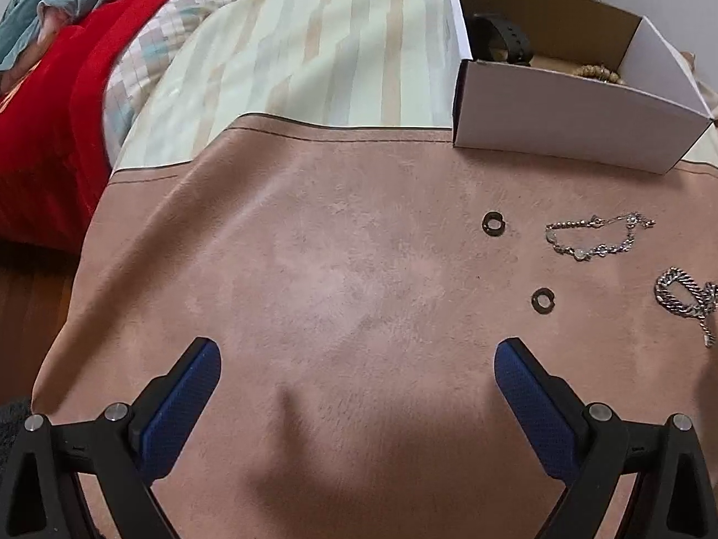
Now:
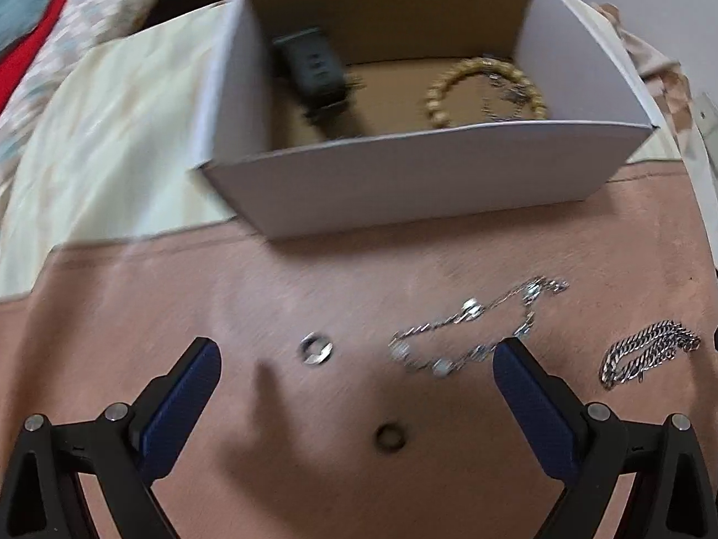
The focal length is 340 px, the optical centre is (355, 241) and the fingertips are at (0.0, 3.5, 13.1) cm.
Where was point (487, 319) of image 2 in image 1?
[605, 230]
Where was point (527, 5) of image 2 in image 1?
[634, 34]
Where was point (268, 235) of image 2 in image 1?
[455, 143]
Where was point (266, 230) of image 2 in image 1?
[456, 138]
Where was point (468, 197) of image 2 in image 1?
[598, 144]
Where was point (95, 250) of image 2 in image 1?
[288, 127]
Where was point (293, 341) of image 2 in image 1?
[476, 216]
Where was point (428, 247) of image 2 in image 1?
[566, 175]
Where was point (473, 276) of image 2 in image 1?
[595, 201]
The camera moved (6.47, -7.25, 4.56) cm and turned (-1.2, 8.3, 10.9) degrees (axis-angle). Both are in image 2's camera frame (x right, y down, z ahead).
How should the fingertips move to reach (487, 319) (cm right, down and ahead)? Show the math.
Match in image 1: (605, 230)
Lens distortion: too large to triangulate
Depth: about 14.3 cm
Right of the camera: about 6.0 cm
Down from the camera: about 3.5 cm
Offset = (right, down, depth) - fingertips = (6.0, 3.5, 14.3) - (0.0, 3.5, 13.1) = (6.0, 0.0, 1.2) cm
Between the fingers? no
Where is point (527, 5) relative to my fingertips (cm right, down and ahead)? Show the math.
Match in image 1: (634, 34)
Lens distortion: too large to triangulate
Depth: about 15.3 cm
Right of the camera: about 10.8 cm
Down from the camera: about -14.7 cm
Offset = (right, down, depth) - fingertips = (10.8, -14.7, 15.3) - (0.0, 3.5, 13.1) = (10.8, -18.2, 2.2) cm
Between the fingers? no
